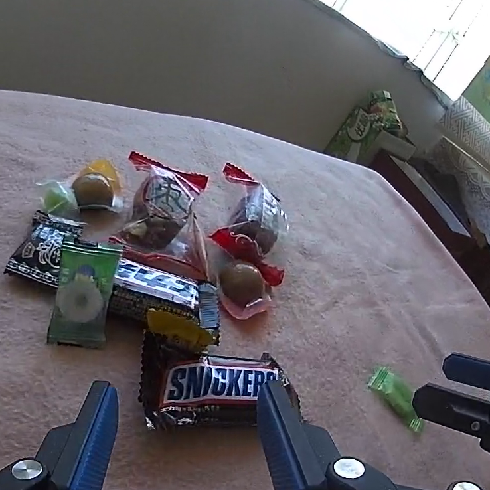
1. check: width of the packet @ (87, 266) < 5.2 cm? Answer in JSON.
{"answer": true}
2. Let me know the length of the packet @ (87, 266). [centimeters] Answer in JSON.
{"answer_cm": 4.4}
3. How far away does the packet @ (87, 266) sit from the point where this was shot (centimeters)? Answer in JSON.
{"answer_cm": 16.5}
